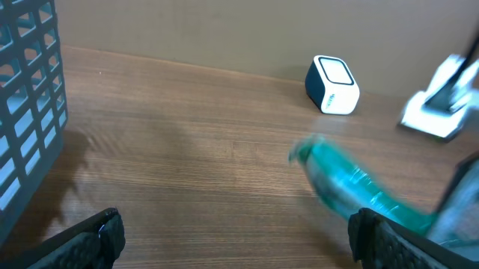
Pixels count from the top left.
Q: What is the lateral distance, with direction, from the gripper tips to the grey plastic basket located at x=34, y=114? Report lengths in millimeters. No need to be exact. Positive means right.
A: -196
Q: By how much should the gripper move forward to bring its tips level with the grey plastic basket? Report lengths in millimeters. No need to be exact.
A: 143
